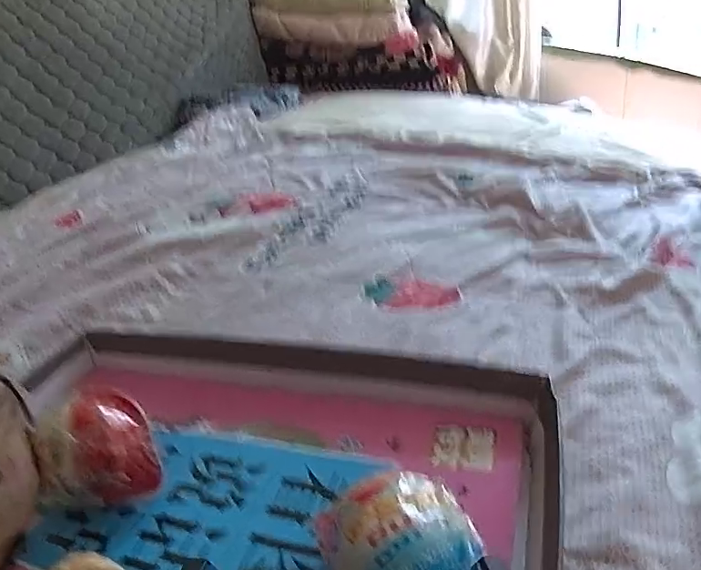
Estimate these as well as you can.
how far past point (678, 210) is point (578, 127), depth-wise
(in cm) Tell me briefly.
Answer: 63.0 centimeters behind.
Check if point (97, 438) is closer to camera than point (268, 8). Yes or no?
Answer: Yes
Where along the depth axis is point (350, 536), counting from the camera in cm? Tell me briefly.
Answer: About 16.9 centimeters.
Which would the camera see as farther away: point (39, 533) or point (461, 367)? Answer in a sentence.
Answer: Point (461, 367) is further away.
